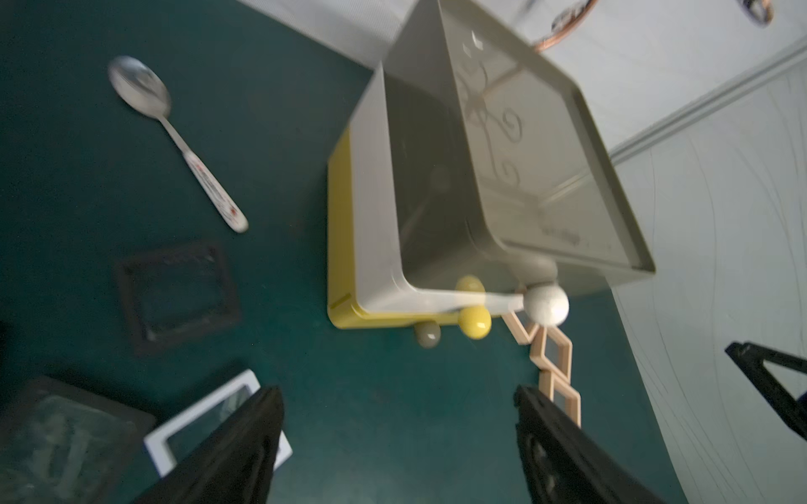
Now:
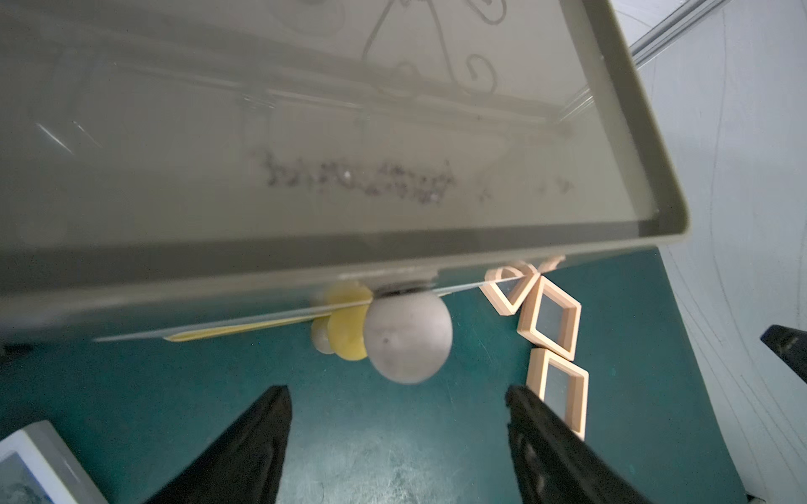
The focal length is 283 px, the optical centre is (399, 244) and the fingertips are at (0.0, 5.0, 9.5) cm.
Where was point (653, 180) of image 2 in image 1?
[635, 241]
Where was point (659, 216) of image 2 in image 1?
[642, 265]
